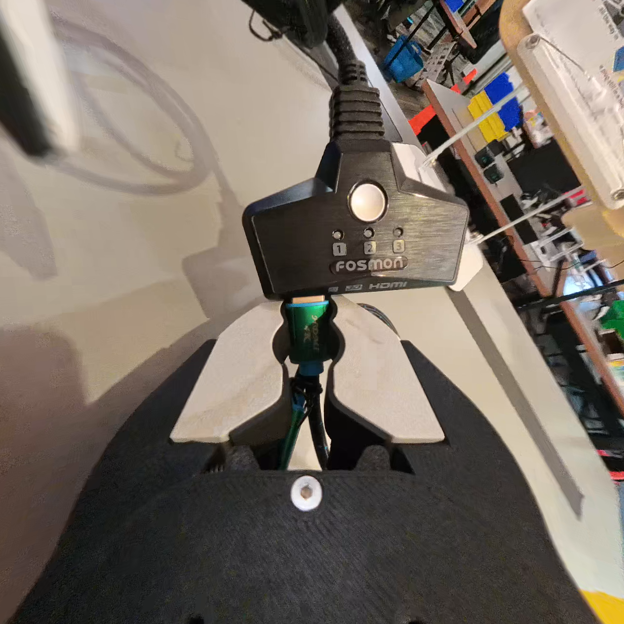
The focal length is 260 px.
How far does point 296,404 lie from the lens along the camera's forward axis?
0.12 m

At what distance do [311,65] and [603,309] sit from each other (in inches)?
74.27

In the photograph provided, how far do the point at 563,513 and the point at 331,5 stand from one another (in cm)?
51.9

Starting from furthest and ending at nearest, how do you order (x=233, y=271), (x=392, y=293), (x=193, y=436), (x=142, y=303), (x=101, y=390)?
1. (x=392, y=293)
2. (x=233, y=271)
3. (x=142, y=303)
4. (x=101, y=390)
5. (x=193, y=436)

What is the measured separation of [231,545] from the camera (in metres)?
0.04

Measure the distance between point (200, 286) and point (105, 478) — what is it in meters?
0.12

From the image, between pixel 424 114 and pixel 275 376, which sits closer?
pixel 275 376

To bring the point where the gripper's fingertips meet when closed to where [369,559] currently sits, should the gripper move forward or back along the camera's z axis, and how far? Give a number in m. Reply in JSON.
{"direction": "back", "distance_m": 0.103}

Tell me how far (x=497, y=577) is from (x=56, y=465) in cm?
14.5

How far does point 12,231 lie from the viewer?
4.63 inches

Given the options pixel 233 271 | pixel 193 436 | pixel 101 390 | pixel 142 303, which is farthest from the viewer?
pixel 233 271

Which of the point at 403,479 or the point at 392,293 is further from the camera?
the point at 392,293

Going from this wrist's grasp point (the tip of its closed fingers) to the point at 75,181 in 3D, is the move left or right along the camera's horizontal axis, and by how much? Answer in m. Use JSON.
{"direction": "left", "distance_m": 0.124}

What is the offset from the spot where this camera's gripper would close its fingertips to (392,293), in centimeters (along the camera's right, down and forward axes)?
(8.4, -1.1, 12.3)

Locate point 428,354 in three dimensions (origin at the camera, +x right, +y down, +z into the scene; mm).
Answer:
(119, 43, 268)

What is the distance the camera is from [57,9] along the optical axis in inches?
6.38

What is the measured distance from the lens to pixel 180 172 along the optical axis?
0.575 ft

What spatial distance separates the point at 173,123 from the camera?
0.18 meters

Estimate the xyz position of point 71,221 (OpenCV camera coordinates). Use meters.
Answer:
(-0.121, -0.045, 0.131)

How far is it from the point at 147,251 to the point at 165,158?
0.07 meters

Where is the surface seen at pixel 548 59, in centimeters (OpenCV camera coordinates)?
(25.0, -26.7, 27.7)

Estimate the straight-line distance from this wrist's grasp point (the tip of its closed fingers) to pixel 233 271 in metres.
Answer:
0.06

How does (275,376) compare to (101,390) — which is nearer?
(275,376)

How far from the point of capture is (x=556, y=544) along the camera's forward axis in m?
0.29

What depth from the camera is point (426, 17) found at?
8.990 feet

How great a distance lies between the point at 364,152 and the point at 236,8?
0.32 m

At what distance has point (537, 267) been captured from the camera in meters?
1.28
